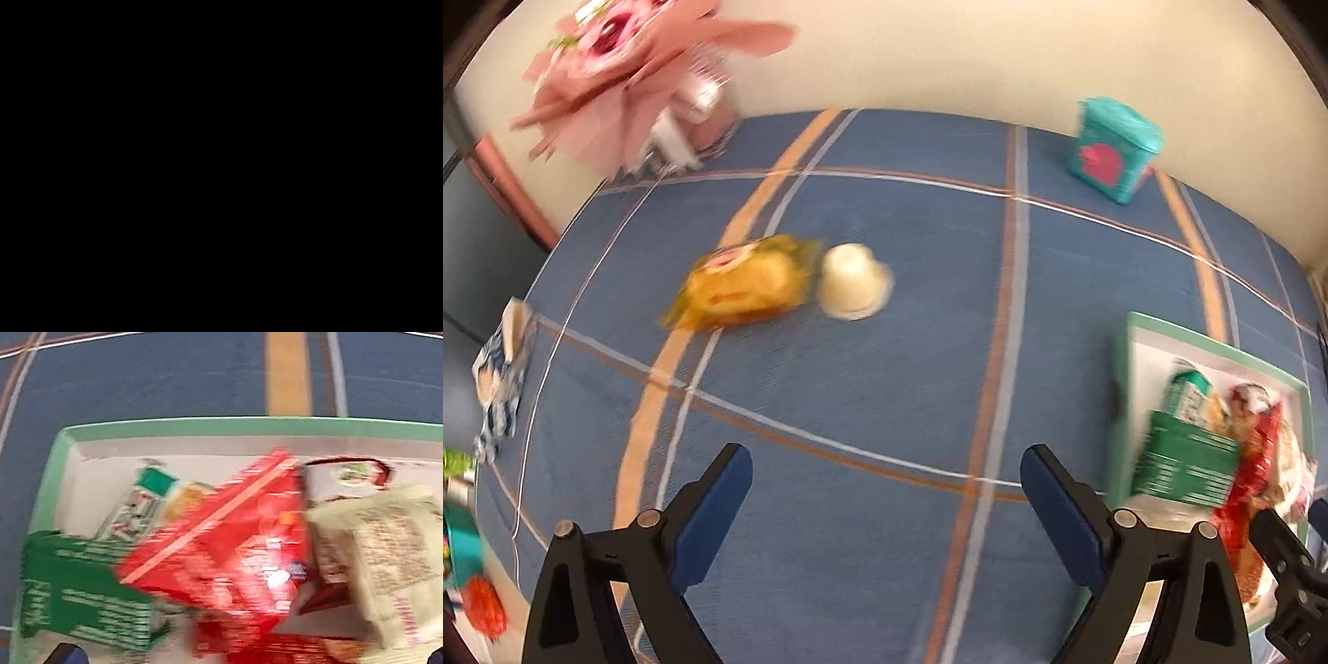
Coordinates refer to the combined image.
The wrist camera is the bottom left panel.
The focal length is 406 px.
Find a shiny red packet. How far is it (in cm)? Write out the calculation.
Pixel: (227, 550)
Edges: (197, 504), (280, 621)
Apparent size = √((280 - 197)² + (621 - 504)²) = 143 px
Real size ≈ 5.2 cm
Distance from the camera = focal length · real size / apparent size = 406 · 5.2 / 143 = 14.8 cm
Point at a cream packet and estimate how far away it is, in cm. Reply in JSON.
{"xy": [404, 570], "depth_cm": 15.4}
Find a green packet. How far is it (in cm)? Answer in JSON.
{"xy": [82, 590], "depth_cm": 15.4}
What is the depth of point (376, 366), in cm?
25.5
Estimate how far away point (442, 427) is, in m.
0.206
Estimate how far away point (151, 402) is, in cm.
24.8
